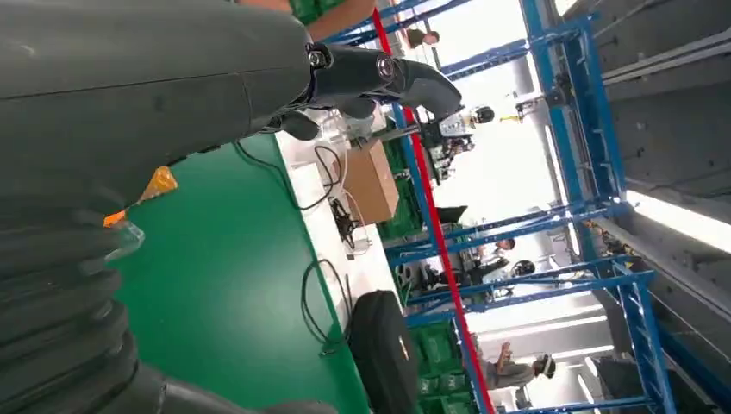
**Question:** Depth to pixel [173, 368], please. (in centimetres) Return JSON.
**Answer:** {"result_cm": 40.2}

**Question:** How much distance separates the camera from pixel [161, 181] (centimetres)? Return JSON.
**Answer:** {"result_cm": 42.9}

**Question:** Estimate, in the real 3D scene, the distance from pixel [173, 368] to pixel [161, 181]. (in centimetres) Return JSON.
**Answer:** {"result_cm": 21.1}

